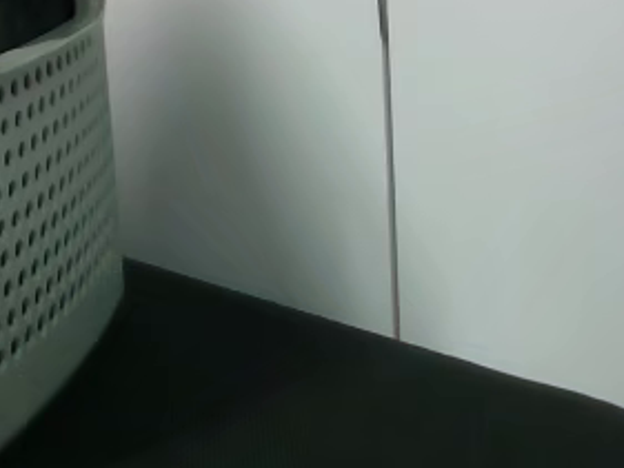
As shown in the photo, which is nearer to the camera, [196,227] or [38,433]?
[38,433]

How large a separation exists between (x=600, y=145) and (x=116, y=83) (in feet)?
0.89

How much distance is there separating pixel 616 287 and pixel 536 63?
81 millimetres

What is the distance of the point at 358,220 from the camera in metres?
0.54

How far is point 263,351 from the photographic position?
528 mm

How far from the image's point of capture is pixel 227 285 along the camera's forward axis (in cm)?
61.7

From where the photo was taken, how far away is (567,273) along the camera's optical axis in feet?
1.55

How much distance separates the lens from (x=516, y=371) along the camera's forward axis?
50.4cm

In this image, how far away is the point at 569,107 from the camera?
451 millimetres

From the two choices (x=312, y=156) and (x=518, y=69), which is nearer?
(x=518, y=69)

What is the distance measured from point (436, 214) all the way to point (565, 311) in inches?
2.49

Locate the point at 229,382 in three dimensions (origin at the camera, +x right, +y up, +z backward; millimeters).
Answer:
(-31, -56, -501)

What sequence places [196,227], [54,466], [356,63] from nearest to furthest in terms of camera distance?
[54,466] < [356,63] < [196,227]

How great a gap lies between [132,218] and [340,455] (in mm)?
256

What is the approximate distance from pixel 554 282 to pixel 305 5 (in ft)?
0.48

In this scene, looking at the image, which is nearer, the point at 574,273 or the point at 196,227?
the point at 574,273

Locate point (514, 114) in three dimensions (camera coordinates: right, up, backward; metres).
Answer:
(0.070, 0.041, -0.468)

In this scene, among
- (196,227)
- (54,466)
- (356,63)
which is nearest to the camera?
(54,466)

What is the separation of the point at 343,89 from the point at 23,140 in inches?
5.28

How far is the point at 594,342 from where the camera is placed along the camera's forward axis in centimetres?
47.4

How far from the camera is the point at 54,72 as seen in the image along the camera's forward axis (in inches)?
18.60

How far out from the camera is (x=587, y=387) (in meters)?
0.48

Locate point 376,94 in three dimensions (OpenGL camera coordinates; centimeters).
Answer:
(2.4, 5.3, -51.3)
